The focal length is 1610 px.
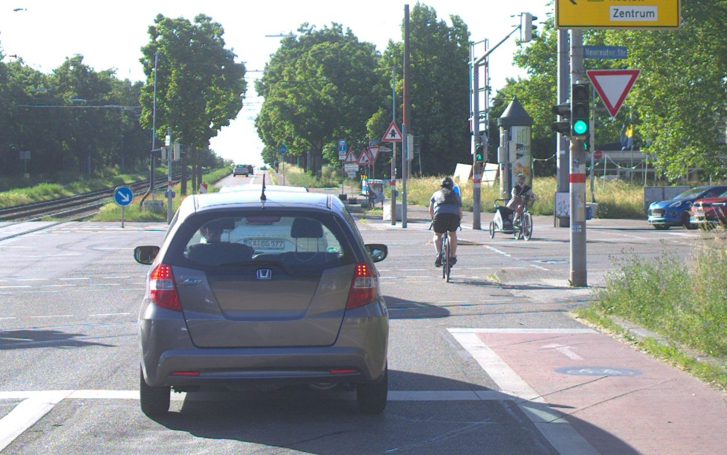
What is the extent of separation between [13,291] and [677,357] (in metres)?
12.1

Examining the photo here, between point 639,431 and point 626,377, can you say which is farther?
point 626,377

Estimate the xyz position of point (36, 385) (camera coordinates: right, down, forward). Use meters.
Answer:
(-2.62, 1.25, 12.90)

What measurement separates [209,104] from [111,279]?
49.7m

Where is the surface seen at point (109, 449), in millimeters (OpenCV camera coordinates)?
(-1546, 1339, 9820)

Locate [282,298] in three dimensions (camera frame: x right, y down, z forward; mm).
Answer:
(-510, 445, 10147)

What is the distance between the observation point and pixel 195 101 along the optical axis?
75.0 meters

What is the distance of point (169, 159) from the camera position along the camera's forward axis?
59106mm

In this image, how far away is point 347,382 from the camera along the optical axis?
10135 millimetres

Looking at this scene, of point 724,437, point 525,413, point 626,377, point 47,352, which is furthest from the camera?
point 47,352

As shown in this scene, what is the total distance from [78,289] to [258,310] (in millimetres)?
14580

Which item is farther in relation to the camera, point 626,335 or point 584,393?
point 626,335

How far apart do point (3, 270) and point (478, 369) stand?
673 inches

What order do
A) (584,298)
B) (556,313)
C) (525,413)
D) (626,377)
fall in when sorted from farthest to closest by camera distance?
1. (584,298)
2. (556,313)
3. (626,377)
4. (525,413)

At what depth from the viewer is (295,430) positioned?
412 inches

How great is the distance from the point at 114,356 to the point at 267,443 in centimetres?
542

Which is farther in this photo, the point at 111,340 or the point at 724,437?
the point at 111,340

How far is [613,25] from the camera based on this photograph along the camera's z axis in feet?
81.4

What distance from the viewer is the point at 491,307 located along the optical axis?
69.7 ft

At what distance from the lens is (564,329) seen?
17997mm

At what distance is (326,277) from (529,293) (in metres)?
14.7

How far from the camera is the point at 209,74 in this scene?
75.9 m

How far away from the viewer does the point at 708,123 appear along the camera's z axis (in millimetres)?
71635
